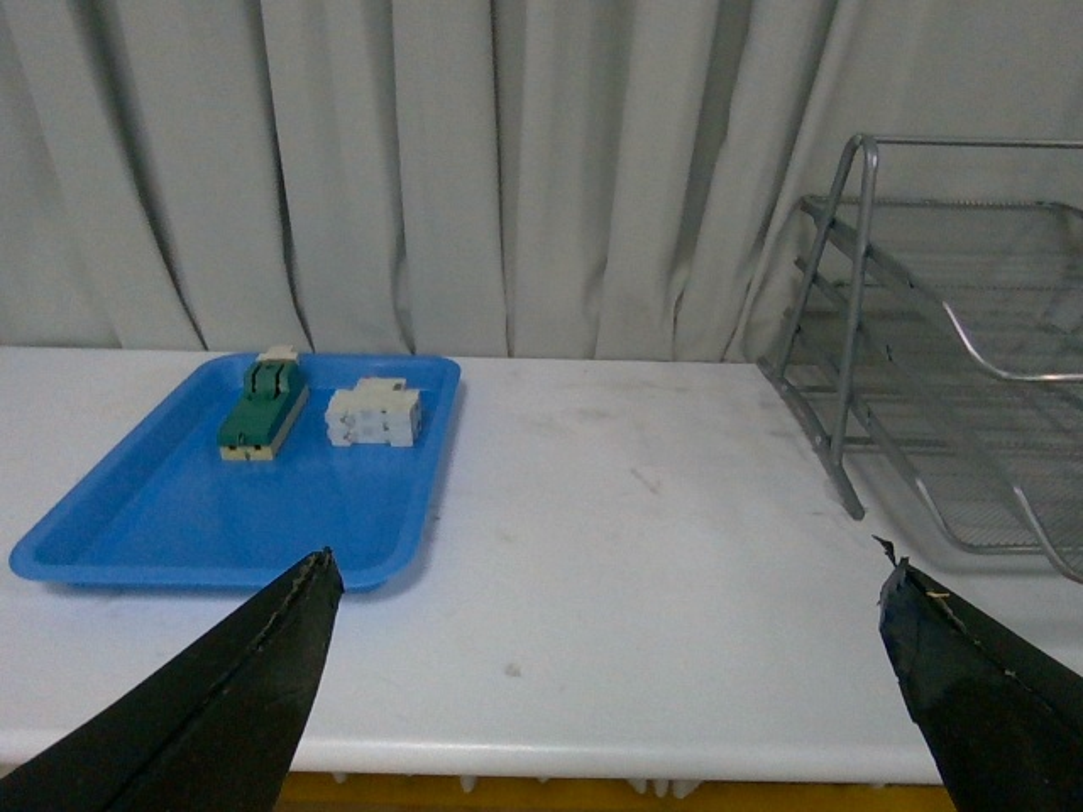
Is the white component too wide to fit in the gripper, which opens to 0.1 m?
Nope
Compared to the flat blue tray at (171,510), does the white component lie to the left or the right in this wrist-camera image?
right
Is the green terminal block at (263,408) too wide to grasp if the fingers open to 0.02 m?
Yep
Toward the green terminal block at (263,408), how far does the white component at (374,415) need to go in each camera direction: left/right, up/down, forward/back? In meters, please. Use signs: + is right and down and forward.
-0.104, -0.006, +0.018
